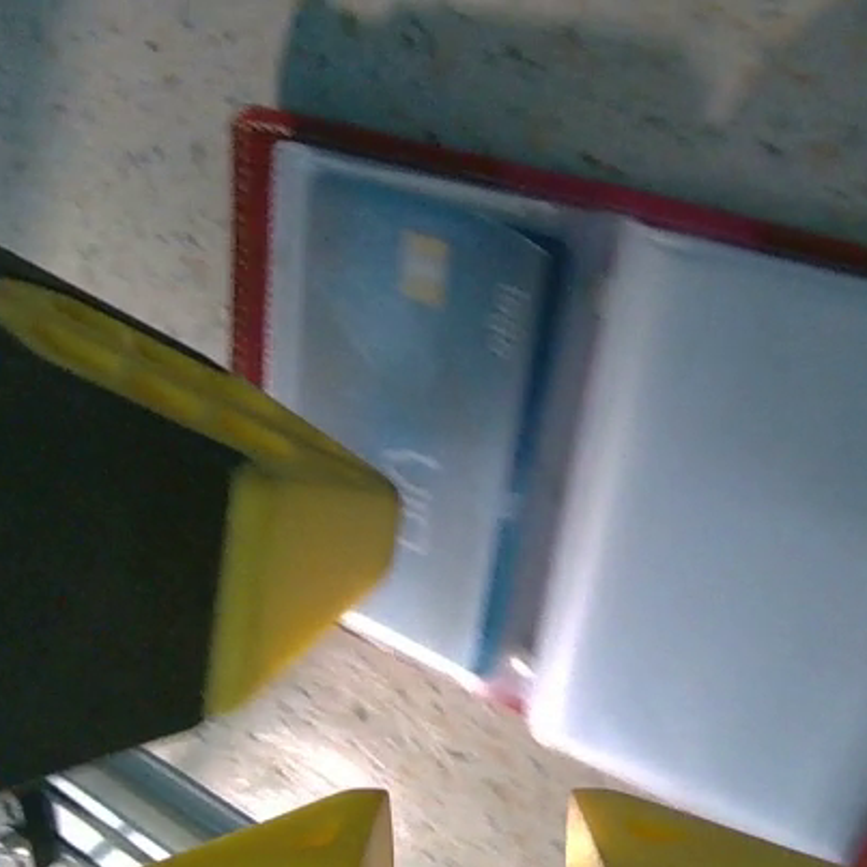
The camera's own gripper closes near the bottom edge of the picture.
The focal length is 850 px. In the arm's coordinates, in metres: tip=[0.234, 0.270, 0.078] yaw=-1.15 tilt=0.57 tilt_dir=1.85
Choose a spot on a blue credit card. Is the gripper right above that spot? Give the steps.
Blue credit card: at (427, 293)
Spot straight below the gripper: (671, 612)
Offset right in the image: about -0.047 m
Offset up in the image: about 0.049 m
Image right, in the arm's axes = (cos(yaw), sin(yaw)) = (cos(-1.15), sin(-1.15)) = (0.408, -0.913)
Image up, in the arm's axes = (-sin(yaw), cos(yaw)) = (0.913, 0.408)
Move = offset right * image right + offset up * image up = -0.047 * (0.408, -0.913) + 0.049 * (0.913, 0.408) = (0.026, 0.063) m
Target = tip + move = (0.234, 0.270) + (0.026, 0.063) = (0.260, 0.333) m
Distance to move = sqrt(0.026^2 + 0.063^2) = 0.068 m
Lined up (within 0.02 m)? 0.068 >= 0.02, so no
